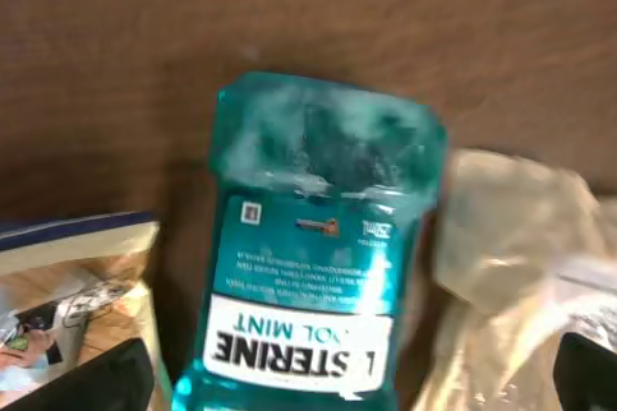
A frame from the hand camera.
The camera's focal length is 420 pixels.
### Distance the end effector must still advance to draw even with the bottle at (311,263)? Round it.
3 cm.

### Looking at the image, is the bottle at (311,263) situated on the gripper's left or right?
Left.

